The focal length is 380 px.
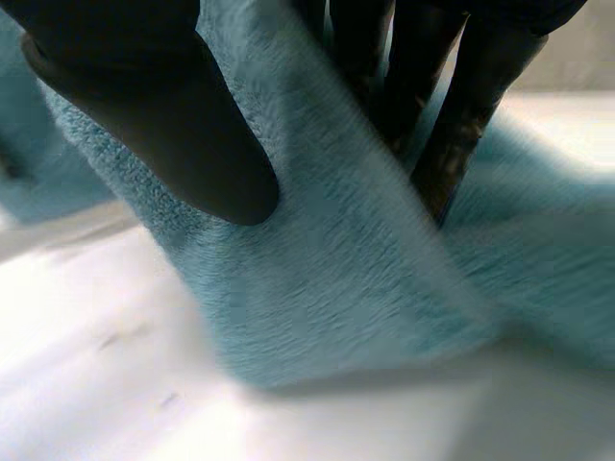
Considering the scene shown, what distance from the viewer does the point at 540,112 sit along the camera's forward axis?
0.520 meters

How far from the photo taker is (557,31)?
54.9 centimetres

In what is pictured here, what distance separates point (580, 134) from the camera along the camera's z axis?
1.330ft

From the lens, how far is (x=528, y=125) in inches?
18.62

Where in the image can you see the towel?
[356, 270]

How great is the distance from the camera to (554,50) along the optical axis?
55.9cm
